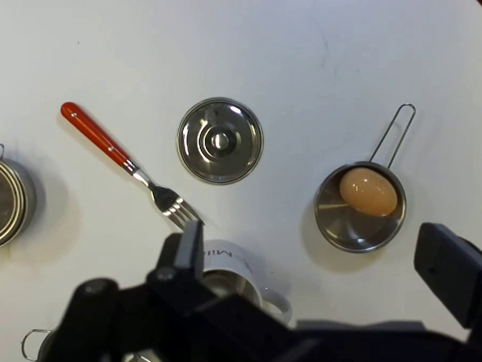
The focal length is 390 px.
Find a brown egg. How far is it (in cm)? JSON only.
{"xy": [369, 192], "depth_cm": 39.9}
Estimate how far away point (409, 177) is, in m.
0.434
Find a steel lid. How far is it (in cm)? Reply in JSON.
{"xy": [219, 141], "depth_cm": 41.7}
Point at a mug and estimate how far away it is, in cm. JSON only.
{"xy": [225, 257], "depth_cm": 37.1}
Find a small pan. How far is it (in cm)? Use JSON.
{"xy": [357, 235], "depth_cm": 42.4}
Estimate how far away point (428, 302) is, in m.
0.454
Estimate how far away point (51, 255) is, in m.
0.429
